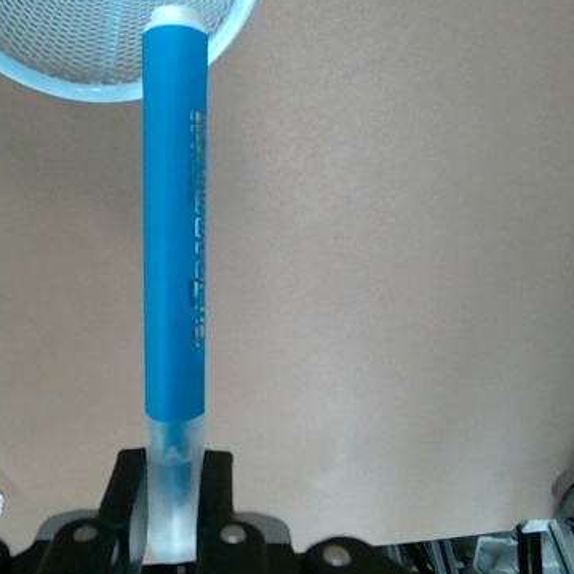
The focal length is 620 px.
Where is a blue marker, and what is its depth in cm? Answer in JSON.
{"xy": [175, 42], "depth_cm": 13.4}
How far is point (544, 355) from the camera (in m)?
0.47
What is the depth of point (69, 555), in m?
0.11
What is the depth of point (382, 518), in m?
0.69
